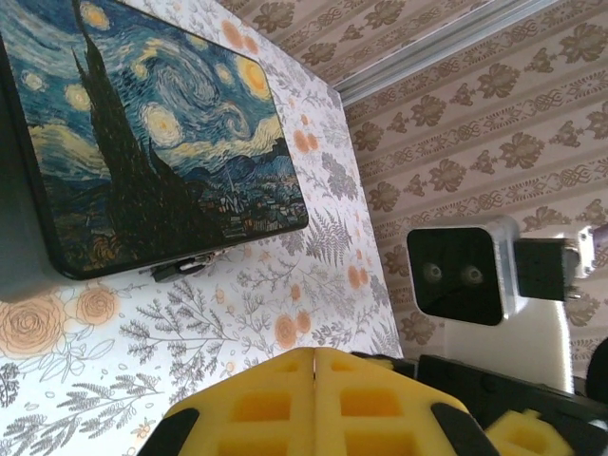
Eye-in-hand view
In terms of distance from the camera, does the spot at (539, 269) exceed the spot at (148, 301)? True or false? false
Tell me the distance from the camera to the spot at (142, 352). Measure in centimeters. 28.3 cm
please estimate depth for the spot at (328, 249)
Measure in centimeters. 57.4 cm
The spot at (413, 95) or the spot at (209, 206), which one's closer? the spot at (209, 206)
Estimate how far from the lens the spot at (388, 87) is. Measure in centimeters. 80.7 cm
